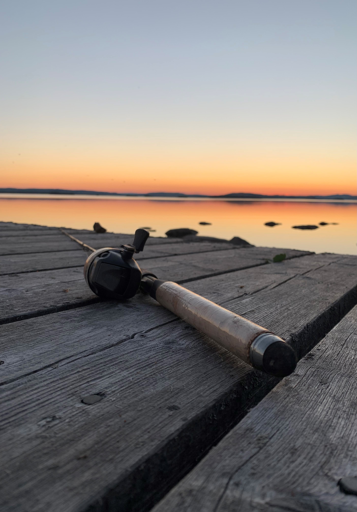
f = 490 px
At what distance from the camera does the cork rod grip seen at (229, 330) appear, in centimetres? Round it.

It's roughly 56 cm from the lens.

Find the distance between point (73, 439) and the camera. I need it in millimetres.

That's 445 mm.

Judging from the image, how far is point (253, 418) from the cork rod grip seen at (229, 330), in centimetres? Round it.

Somewhere around 11 cm.

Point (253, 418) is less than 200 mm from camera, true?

Nope.

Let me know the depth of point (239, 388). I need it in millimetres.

I'd estimate 530 mm.

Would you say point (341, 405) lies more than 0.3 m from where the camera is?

Yep.

